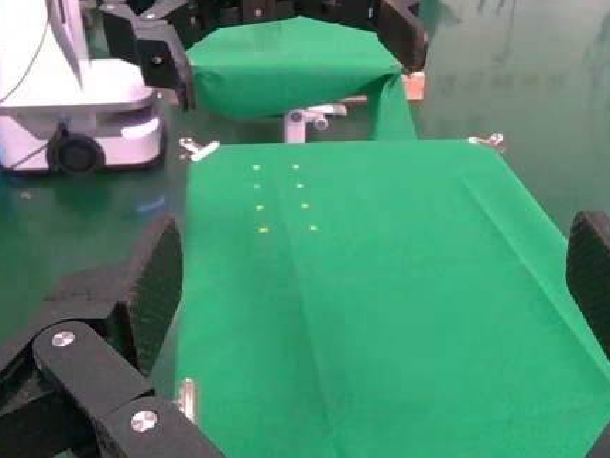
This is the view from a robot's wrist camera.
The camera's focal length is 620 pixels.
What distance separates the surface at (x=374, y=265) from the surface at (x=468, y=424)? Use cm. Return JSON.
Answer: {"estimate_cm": 27}
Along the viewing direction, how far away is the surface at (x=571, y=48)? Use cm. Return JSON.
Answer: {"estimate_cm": 296}
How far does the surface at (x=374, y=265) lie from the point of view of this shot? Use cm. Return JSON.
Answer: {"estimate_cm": 84}
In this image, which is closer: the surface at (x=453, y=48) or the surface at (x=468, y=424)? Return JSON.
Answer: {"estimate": "surface at (x=468, y=424)"}
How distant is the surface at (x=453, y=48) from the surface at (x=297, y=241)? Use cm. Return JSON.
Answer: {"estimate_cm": 242}
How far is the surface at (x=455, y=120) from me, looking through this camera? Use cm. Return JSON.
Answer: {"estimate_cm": 241}
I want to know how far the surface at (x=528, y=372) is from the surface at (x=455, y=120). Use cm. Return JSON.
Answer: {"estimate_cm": 185}
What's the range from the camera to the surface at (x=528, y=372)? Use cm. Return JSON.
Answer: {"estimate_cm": 68}
